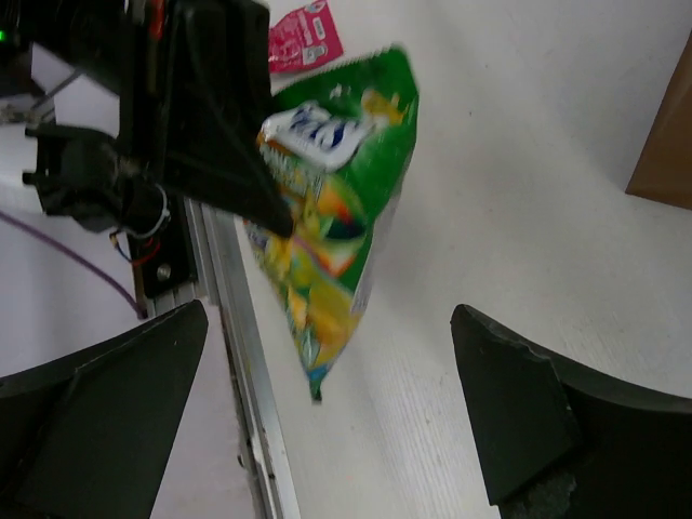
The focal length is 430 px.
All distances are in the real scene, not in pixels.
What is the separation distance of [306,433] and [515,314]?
0.207 metres

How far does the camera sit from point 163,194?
47.8 cm

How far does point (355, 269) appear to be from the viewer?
0.187 metres

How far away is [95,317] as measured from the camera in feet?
1.696

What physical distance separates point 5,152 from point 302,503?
395mm

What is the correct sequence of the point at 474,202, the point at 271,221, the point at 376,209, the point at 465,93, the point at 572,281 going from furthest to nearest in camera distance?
1. the point at 465,93
2. the point at 474,202
3. the point at 572,281
4. the point at 271,221
5. the point at 376,209

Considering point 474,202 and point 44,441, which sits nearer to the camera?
point 44,441

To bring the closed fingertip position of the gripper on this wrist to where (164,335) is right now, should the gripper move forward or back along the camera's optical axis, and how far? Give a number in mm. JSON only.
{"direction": "back", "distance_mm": 33}

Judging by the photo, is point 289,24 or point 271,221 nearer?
point 271,221

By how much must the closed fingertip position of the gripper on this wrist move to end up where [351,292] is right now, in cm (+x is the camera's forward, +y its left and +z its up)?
(4.2, -0.9, 0.5)

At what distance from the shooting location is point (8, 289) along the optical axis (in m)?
0.606

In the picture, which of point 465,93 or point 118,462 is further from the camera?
point 465,93

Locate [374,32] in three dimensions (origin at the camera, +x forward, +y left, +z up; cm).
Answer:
(44.3, -3.0, 24.5)

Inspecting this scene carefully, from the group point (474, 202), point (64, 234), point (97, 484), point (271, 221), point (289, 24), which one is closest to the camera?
point (97, 484)

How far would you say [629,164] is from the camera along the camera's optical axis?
0.321 metres

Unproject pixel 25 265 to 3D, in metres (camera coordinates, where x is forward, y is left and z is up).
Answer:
(0.601, 0.461, 0.001)

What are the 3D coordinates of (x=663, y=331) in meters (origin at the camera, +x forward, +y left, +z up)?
(0.291, -0.220, -0.045)

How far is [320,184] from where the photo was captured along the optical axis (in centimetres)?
18.5

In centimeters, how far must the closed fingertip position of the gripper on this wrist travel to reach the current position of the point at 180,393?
5.4

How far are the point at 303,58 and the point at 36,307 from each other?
0.484 meters

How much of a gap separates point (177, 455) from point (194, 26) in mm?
396

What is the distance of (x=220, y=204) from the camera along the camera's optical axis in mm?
241

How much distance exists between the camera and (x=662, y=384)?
0.935ft

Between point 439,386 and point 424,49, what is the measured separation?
320 millimetres

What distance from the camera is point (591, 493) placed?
0.225ft

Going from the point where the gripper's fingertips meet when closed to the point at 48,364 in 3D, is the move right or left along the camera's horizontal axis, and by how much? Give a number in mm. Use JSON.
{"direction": "left", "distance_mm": 58}

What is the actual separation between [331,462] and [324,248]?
24.7cm
